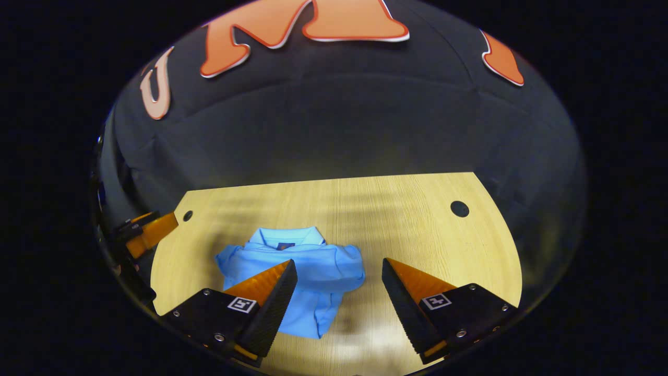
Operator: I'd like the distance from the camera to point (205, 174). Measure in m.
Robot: Roughly 0.42m.
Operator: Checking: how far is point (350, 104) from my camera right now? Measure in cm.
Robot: Its depth is about 26cm.
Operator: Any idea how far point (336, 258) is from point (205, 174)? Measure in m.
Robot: My estimate is 0.49m.
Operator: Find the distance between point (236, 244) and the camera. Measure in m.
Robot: Its depth is about 0.35m.
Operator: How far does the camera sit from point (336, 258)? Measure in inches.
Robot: Its depth is about 12in.
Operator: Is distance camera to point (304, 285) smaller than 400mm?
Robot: Yes.
